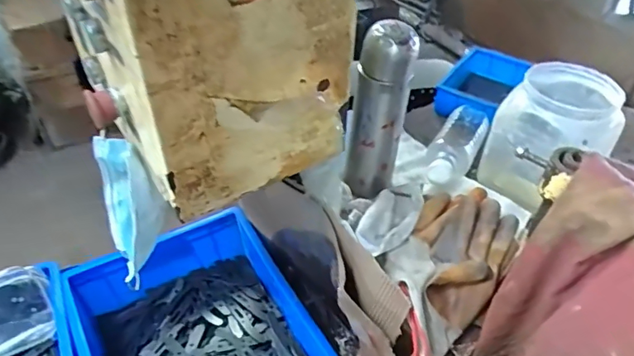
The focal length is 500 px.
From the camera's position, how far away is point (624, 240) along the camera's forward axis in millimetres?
413

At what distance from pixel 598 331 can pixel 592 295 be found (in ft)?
0.09

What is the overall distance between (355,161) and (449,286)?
19.9 centimetres

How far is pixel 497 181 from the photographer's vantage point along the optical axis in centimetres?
78.0

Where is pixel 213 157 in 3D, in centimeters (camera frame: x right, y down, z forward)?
(-9.4, -1.8, 45.8)

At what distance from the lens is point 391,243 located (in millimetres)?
597

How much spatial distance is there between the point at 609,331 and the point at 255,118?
13.45 inches

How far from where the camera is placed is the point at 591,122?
24.03 inches

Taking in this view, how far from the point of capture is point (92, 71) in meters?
0.53

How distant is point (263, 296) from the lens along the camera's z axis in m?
0.82

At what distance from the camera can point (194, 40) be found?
376 mm

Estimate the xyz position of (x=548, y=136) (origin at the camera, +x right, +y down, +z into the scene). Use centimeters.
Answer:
(28.8, -5.2, 62.6)

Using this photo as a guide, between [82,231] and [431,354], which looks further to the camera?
[82,231]

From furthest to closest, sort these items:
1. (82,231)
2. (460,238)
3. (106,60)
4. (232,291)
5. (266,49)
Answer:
1. (82,231)
2. (232,291)
3. (460,238)
4. (106,60)
5. (266,49)

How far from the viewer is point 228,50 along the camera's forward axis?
39.9cm

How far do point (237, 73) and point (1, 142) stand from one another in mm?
1988

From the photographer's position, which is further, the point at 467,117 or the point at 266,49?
the point at 467,117

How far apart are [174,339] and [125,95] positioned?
444 mm

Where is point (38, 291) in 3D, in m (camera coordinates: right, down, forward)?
(-0.413, 0.167, 0.746)

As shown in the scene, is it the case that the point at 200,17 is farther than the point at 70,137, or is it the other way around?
the point at 70,137

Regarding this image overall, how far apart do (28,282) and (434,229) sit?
1.938 feet

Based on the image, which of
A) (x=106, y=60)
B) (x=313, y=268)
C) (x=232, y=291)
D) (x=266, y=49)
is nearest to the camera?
(x=266, y=49)

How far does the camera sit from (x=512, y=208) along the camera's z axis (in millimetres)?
591
